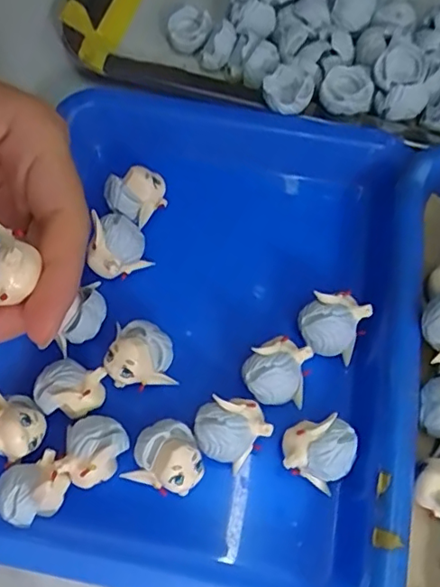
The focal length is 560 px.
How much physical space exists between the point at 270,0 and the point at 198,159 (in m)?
0.093

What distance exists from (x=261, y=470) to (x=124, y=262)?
108 millimetres

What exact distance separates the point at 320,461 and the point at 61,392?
0.339ft

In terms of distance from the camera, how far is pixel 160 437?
0.212 meters

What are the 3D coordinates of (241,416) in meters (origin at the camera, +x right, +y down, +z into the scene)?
(0.008, 0.049, 0.217)

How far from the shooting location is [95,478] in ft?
0.683

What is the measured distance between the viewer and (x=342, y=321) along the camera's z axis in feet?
0.770

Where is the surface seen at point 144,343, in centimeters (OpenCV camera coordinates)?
(-3.1, 2.1, 22.8)

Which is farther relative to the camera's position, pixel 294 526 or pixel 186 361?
pixel 186 361

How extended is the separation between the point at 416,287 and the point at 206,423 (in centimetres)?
11.0

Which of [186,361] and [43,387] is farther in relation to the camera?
[186,361]

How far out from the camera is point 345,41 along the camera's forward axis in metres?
0.303

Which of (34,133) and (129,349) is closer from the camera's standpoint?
(34,133)

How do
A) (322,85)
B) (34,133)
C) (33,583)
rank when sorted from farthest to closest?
1. (322,85)
2. (33,583)
3. (34,133)

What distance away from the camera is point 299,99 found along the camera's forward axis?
0.278 m

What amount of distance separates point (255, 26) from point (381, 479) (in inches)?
9.24

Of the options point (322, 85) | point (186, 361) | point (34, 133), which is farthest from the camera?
point (322, 85)

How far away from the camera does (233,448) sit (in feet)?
0.700

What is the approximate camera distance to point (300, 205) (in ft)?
0.931

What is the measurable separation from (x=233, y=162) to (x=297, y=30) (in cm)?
8.1

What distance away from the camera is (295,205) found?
0.284 meters

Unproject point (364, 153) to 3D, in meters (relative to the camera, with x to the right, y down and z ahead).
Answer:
(0.068, -0.065, 0.278)

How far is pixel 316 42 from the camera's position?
0.305 meters
